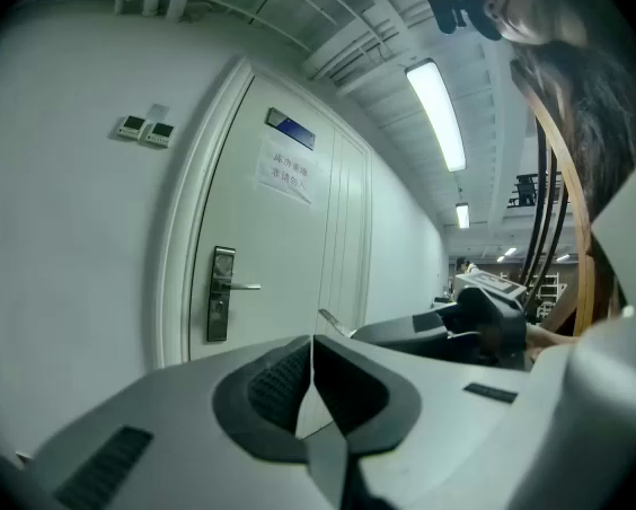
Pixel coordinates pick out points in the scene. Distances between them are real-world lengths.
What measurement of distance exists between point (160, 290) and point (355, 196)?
42.19 inches

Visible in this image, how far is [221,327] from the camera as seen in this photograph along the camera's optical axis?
507mm

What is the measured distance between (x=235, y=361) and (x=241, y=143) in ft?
2.404

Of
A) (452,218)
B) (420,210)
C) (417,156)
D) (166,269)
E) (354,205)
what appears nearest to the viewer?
(166,269)

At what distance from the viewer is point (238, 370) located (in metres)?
0.062

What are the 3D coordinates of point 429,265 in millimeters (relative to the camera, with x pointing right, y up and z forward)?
(1722, -167, 2395)

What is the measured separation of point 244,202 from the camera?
0.576 m

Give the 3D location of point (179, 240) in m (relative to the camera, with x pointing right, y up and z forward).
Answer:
(-0.412, 0.042, 0.420)

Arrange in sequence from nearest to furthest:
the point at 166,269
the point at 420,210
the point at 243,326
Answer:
1. the point at 166,269
2. the point at 243,326
3. the point at 420,210

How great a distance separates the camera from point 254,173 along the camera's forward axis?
598mm

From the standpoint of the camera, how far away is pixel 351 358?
0.252ft

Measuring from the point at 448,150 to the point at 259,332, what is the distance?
1.892 meters

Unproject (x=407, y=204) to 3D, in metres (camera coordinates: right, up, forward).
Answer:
(1.006, 0.560, 1.755)

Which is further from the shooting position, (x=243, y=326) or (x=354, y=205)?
(x=354, y=205)

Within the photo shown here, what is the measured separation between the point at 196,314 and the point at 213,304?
66 millimetres

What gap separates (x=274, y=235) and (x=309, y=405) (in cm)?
93.1

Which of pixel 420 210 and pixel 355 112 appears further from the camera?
pixel 420 210

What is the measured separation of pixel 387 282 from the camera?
1.348 m

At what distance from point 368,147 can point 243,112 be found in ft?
3.135

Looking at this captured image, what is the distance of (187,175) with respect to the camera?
1.382 ft

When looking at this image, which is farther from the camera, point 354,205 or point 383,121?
point 383,121

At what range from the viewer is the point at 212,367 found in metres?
0.062

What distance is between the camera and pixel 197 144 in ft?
1.414
